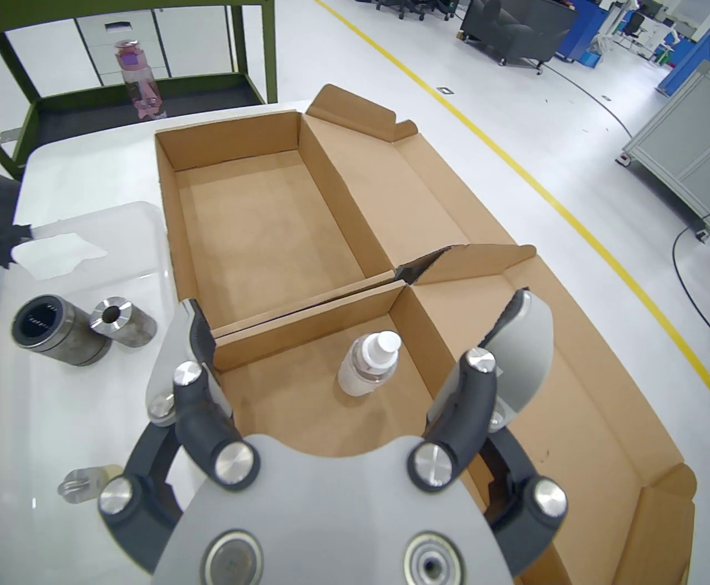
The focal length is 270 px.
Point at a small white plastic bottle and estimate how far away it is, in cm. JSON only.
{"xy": [366, 362], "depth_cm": 18.8}
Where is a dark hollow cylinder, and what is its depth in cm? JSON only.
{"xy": [55, 330], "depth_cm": 21.7}
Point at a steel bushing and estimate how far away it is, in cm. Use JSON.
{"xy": [122, 323], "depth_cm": 24.5}
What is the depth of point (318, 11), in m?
2.669
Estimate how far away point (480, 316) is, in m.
0.300
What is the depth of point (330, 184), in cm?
37.9
